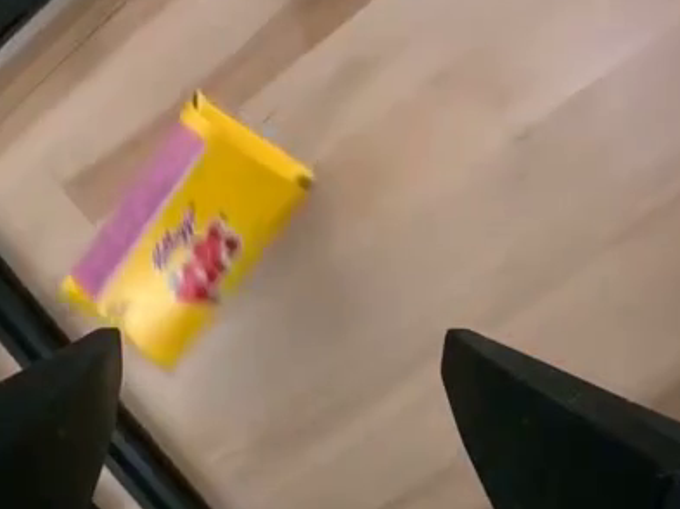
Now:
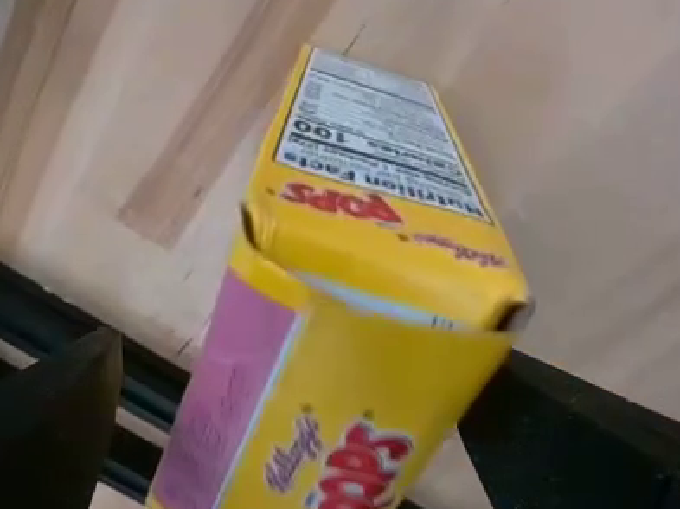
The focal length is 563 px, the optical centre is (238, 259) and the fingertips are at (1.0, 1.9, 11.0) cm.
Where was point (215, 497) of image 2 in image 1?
[115, 268]
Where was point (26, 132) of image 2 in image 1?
[21, 101]
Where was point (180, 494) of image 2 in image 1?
[97, 268]
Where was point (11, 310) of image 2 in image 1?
out of view
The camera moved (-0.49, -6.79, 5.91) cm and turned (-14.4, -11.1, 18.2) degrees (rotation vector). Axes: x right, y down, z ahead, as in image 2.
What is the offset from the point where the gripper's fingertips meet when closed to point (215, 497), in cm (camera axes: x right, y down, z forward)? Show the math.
In image 1: (115, 268)
Lens distortion: small
With the camera's turn undone = (115, 268) rotated by (14.4, 11.1, -18.2) degrees = (210, 149)
Parallax in y = 149 − 497 = -348 px
Pixels from centre = 149 − 259 = -110 px
Depth = (focal length × move down − pixels from centre × move ahead) / parallax = (563 × (-6.79) − (-110) × 5.91) / (-348) = (-3822.77 − (-650.1)) / (-348) = -3172.67 / (-348) = 9.1 cm
Right of the camera = (x − centre x) × depth / focal length = (215 − 238) × 9.1 / 563 = -0.4 cm
Down from the camera = (y − centre y) × depth / focal length = (497 − 259) × 9.1 / 563 = 3.8 cm
From the fingertips = (right, down, depth) − fingertips = (-0.4, 3.8, 9.1) − (1.0, 1.9, 11.0) = (-1.4, 1.9, -1.9) cm
Between the fingers? maybe
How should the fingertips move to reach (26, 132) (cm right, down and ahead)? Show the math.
In image 1: (21, 101)
Lens distortion: small
With the camera's turn undone = (21, 101) rotated by (14.4, 11.1, -18.2) degrees = (63, 16)
Parallax in y = 16 − 132 = -116 px
Pixels from centre = 16 − 259 = -243 px
Depth = (focal length × move down − pixels from centre × move ahead) / parallax = (563 × (-6.79) − (-243) × 5.91) / (-116) = (-3822.77 − (-1436.13)) / (-116) = -2386.64 / (-116) = 20.6 cm
Right of the camera = (x − centre x) × depth / focal length = (26 − 238) × 20.6 / 563 = -7.8 cm
Down from the camera = (y − centre y) × depth / focal length = (132 − 259) × 20.6 / 563 = -4.6 cm
From the fingertips = (right, down, depth) − fingertips = (-7.8, -4.6, 20.6) − (1.0, 1.9, 11.0) = (-8.8, -6.5, 9.6) cm
Between the fingers? no
